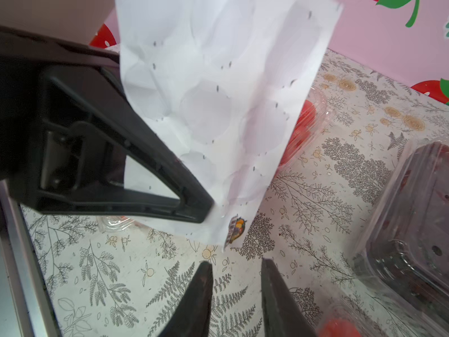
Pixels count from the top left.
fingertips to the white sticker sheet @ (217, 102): 7.7 centimeters
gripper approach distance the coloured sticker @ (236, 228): 1.9 centimeters
